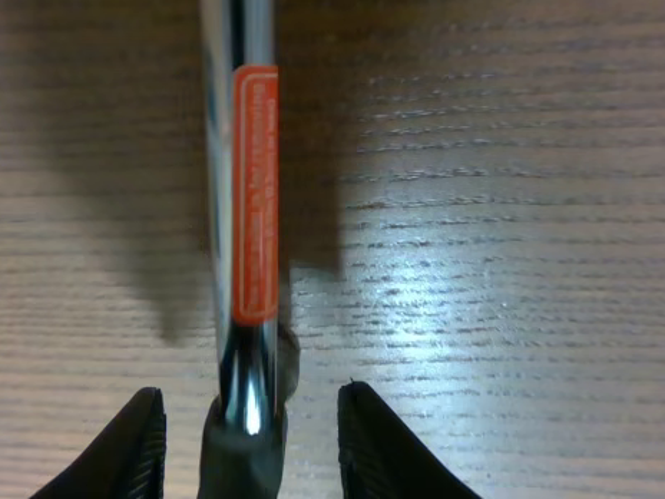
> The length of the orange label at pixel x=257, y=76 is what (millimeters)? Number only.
35
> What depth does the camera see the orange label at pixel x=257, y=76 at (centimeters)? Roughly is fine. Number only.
6
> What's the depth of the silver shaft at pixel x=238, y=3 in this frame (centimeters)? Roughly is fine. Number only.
5
